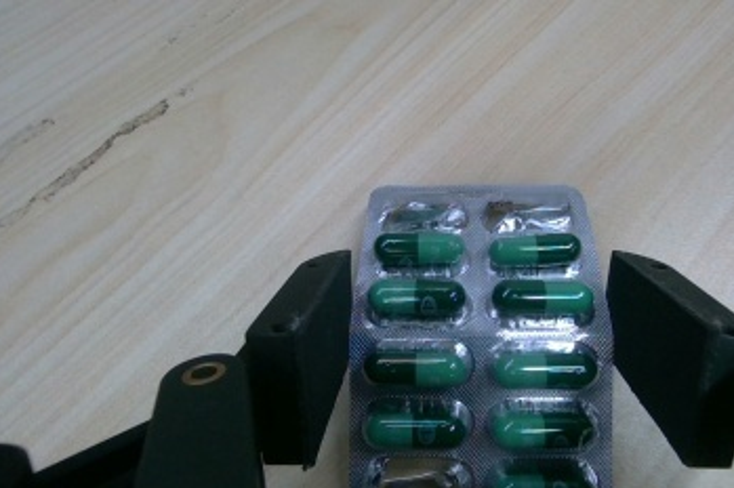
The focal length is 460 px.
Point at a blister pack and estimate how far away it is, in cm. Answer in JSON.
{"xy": [480, 339], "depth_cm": 8.5}
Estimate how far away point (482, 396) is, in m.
0.084
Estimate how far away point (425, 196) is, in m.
0.105
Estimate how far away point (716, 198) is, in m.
0.131
